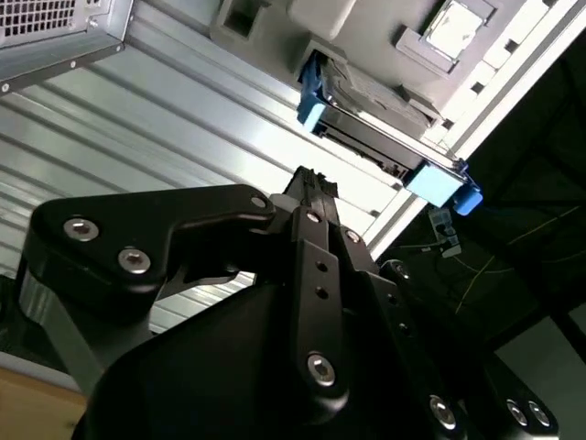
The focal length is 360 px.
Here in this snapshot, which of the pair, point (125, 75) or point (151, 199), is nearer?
point (151, 199)

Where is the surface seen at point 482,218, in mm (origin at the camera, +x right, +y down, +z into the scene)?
(709, 2, 1341)

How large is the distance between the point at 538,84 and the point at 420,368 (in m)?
1.311

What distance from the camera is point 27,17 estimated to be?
0.205 m

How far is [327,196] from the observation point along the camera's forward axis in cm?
15.2

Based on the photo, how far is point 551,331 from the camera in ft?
4.775

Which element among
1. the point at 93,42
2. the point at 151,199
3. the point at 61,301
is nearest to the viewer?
the point at 61,301

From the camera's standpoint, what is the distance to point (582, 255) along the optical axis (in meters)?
1.403

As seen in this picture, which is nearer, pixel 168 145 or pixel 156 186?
pixel 168 145

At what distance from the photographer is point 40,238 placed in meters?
0.066

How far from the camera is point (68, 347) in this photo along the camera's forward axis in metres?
0.069

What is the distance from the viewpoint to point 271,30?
305 millimetres

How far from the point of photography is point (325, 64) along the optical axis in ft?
0.872

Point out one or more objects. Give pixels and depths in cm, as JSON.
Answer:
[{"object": "disk", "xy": [370, 137], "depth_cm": 19.9}, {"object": "pale grey fixture", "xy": [320, 19], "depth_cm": 17.8}]

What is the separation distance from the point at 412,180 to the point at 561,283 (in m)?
1.676

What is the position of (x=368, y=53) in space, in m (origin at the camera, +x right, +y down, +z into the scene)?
(0.066, -0.141, 0.309)

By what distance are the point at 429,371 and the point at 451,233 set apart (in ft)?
4.647

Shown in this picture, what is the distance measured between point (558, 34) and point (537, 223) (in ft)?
4.148
